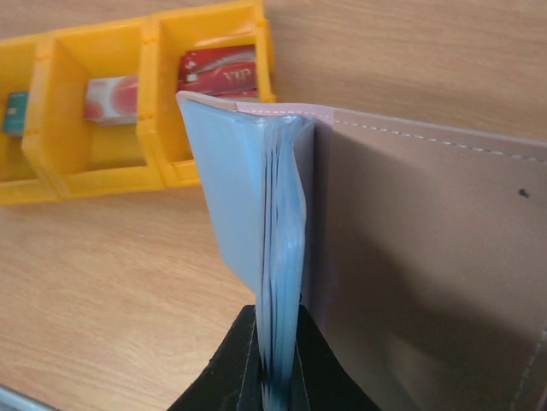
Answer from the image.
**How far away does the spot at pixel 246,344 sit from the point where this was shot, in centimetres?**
6.8 cm.

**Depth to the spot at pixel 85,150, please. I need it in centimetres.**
39.3 cm.

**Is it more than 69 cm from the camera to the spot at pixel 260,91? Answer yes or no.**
No.

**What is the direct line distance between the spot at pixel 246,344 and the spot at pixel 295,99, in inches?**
14.1 in.

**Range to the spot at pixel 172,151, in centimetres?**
34.2 cm.

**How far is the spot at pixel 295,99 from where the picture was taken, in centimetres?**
39.3 cm.

